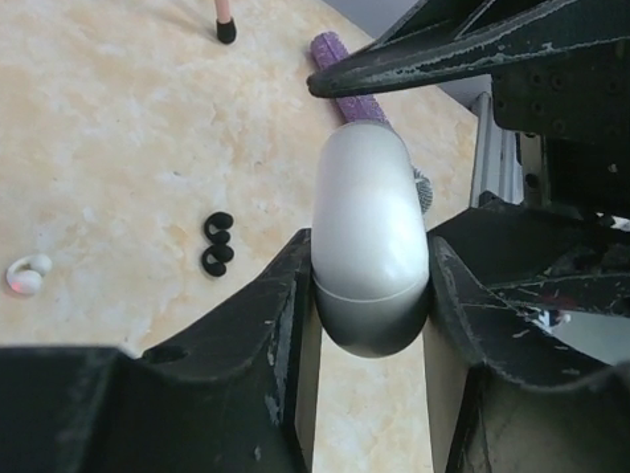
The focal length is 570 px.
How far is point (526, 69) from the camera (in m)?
0.19
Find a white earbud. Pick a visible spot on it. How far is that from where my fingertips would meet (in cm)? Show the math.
Where the fingertips would meet: at (370, 250), depth ≈ 14.9 cm
White earbud: at (32, 268), depth ≈ 36.9 cm
Ahead = object depth − fingertip depth = 36.9 − 14.9 = 22.0 cm
Right of the fingertips ≈ -22.0 cm
Down from the fingertips ≈ 4.1 cm
Distance = √(ahead² + right² + down²) = √(22.0² + (-22.0)² + 4.1²) = 31.4 cm
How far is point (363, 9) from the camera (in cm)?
82.0
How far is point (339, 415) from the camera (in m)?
0.44
